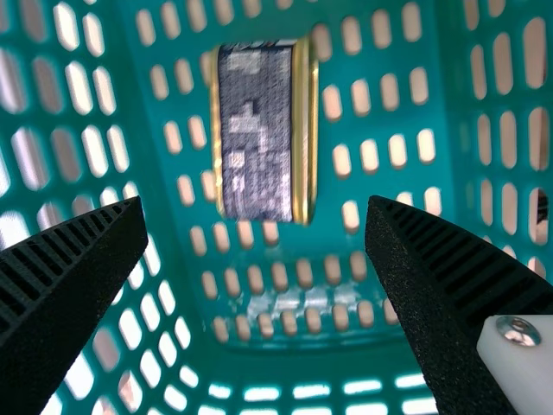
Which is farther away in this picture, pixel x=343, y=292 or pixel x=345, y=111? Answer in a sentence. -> That's pixel x=343, y=292.
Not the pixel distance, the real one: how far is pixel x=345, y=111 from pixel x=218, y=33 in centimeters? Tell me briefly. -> ~8.6 cm
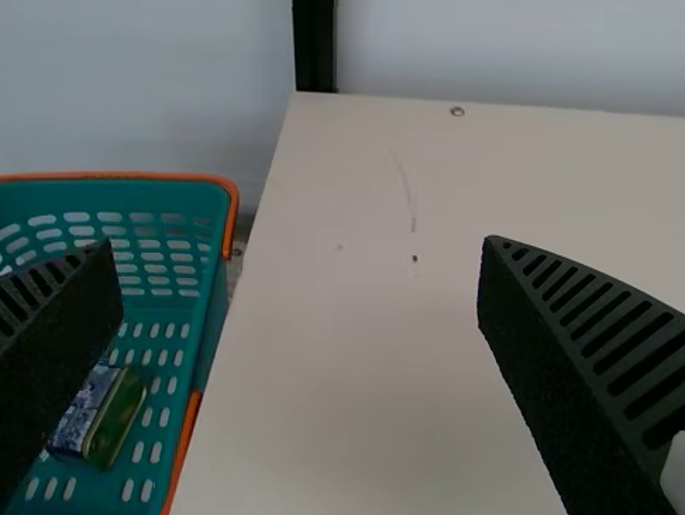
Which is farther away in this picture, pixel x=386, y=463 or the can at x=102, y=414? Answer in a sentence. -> That's the can at x=102, y=414.
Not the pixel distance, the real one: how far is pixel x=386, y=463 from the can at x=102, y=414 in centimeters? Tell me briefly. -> ~27.2 cm
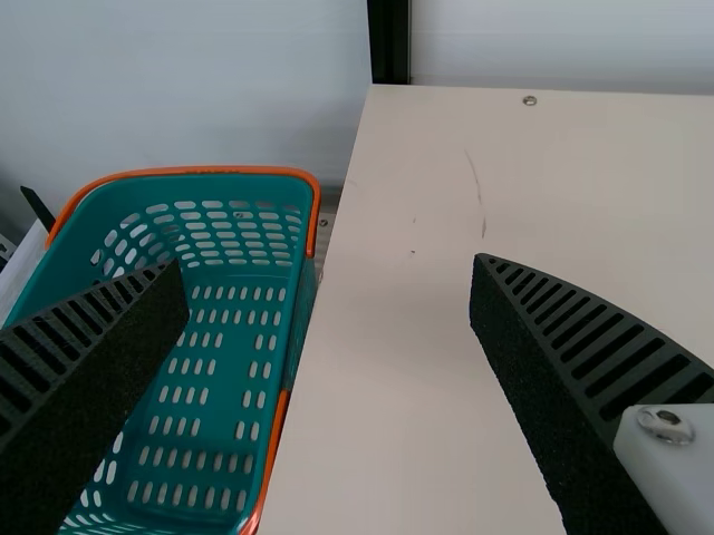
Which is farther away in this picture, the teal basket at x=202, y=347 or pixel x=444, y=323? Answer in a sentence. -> That's the teal basket at x=202, y=347.
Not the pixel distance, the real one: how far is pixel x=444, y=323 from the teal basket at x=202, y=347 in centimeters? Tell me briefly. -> ~30.1 cm
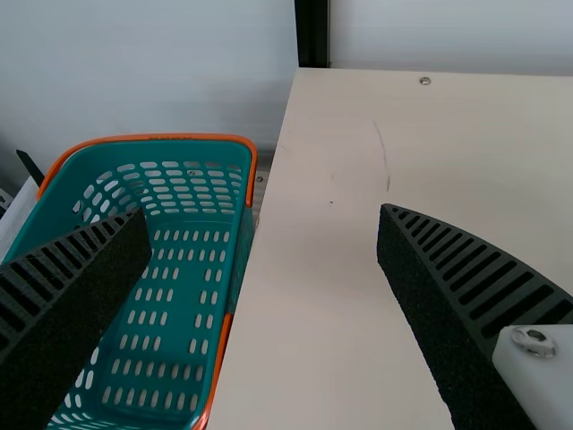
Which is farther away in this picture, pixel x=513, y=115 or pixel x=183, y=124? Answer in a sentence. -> That's pixel x=183, y=124.
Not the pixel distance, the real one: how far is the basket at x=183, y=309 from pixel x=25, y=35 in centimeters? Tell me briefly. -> ~49.5 cm
